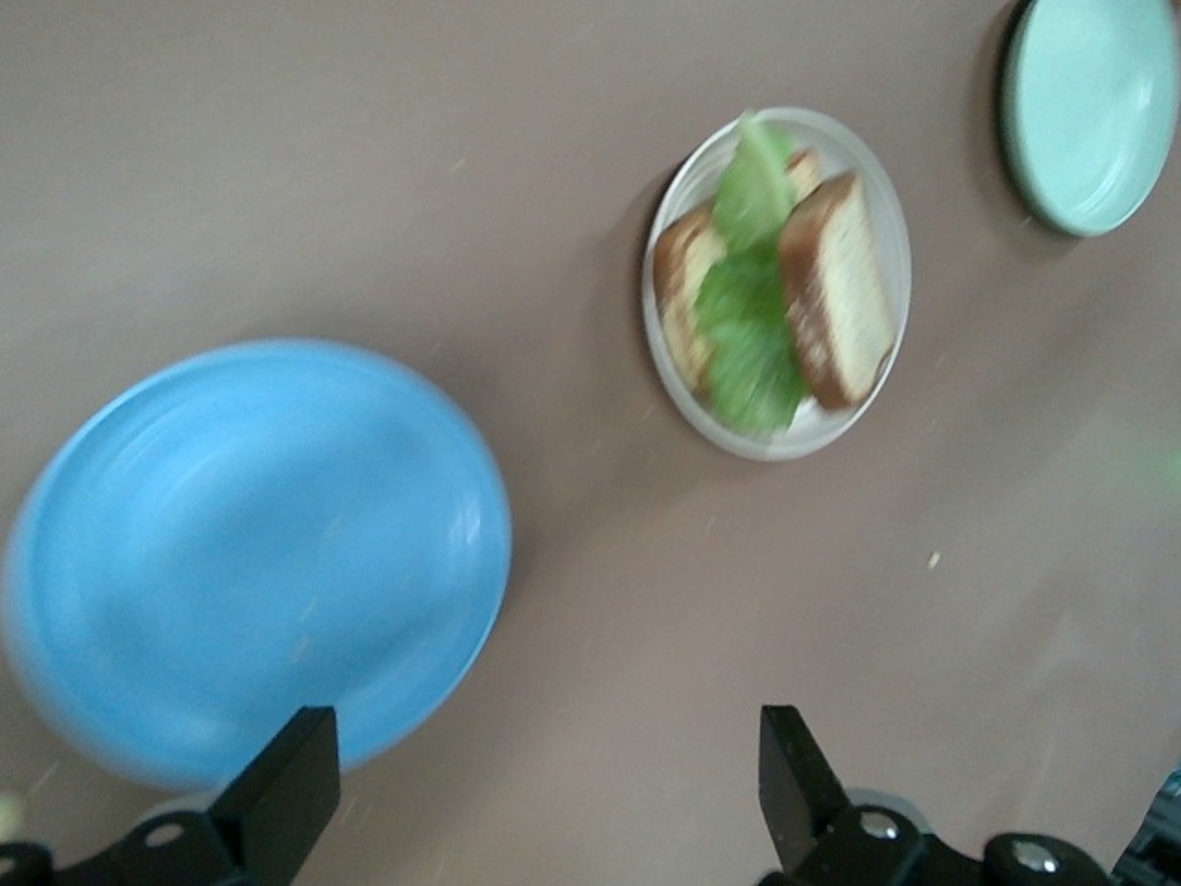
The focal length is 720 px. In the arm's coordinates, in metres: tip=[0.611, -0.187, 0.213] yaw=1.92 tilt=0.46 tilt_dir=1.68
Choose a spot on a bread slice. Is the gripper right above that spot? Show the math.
Bread slice: pixel (838, 312)
Where the gripper would land: (388, 506)
Error right in the image ≈ 0.201 m
Error up in the image ≈ 0.090 m
Image right, in the arm's axes = (cos(yaw), sin(yaw)) = (cos(1.92), sin(1.92)) = (-0.342, 0.940)
Image up, in the arm's axes = (-sin(yaw), cos(yaw)) = (-0.940, -0.342)
Move = error right × image right + error up × image up = 0.201 × (-0.342, 0.940) + 0.090 × (-0.940, -0.342) = (-0.153, 0.158) m
Target = tip + move = (0.611, -0.187) + (-0.153, 0.158) = (0.458, -0.029) m
Length of the move = √((-0.153)² + 0.158²) = 0.220 m
Lined up (within 0.02 m)? 0.220 ≥ 0.02, so no
